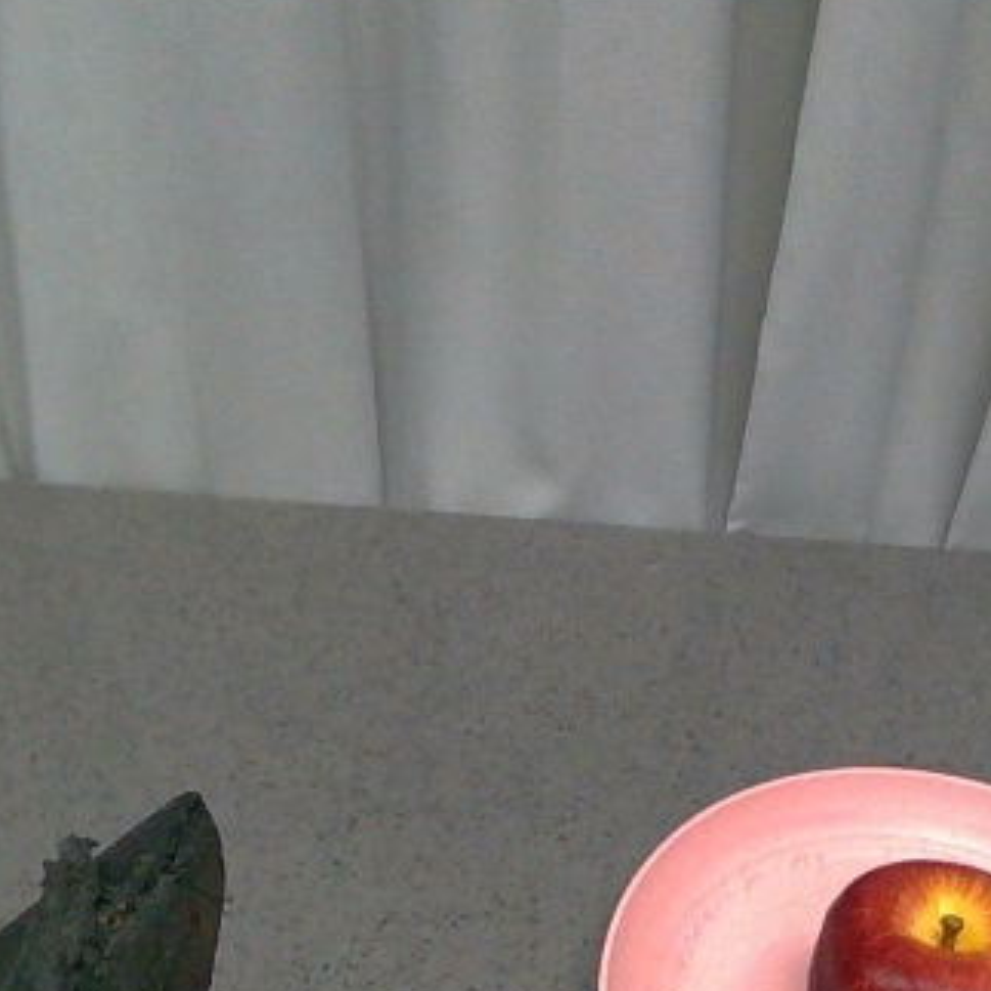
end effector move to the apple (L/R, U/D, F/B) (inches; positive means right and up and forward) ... [3.4, -7.9, 6.9]
